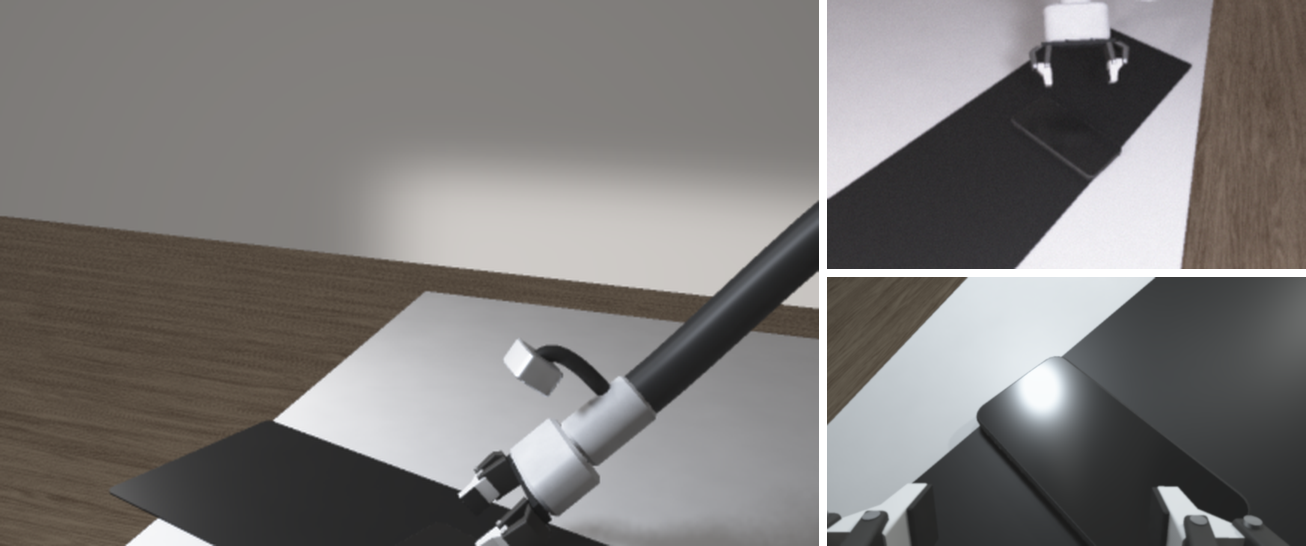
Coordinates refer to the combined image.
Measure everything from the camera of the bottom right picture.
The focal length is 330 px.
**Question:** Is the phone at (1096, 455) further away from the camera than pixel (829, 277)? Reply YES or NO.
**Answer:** NO

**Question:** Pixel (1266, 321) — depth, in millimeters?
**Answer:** Roughly 243 mm from the viewpoint.

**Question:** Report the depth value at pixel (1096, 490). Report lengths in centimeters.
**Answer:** Somewhere near 17.4 cm.

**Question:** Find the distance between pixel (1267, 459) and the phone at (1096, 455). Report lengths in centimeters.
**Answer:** Around 9.5 cm, point to point.

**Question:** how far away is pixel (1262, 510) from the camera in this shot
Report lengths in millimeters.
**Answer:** Approximately 170 mm.

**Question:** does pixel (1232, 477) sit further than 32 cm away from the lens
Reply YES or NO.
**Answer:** NO

